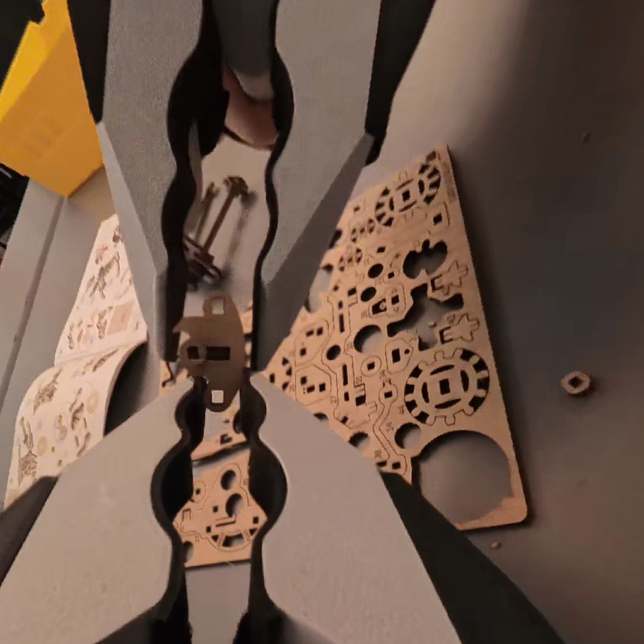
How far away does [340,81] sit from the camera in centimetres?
14.1

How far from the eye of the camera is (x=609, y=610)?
0.13 meters

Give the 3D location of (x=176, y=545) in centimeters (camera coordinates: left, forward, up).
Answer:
(2.3, 7.2, -3.5)

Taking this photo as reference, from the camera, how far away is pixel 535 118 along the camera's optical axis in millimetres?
235

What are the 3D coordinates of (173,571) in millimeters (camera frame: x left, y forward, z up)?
(22, 67, -37)

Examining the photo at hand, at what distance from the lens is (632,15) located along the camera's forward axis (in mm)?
233

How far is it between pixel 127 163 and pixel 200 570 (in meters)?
0.17

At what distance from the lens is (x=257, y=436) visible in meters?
0.10

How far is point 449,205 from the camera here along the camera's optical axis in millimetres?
231

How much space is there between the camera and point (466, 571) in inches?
2.97

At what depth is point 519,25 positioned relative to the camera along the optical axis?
0.873 feet

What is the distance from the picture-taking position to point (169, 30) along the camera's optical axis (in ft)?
0.46

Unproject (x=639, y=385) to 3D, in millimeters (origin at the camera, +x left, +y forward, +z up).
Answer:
(-85, 161, -21)
